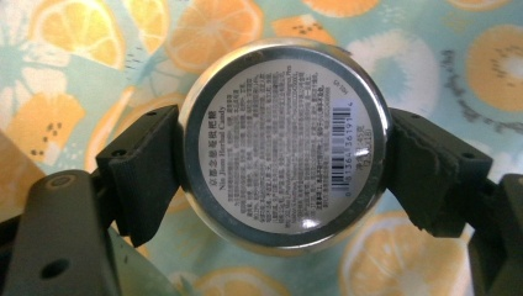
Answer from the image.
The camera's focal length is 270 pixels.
Is the round tin seen at x=284, y=120 more than 4 inches wide?

no

Looking at the gripper camera image, is the printed label narrower than 1 inch?

no

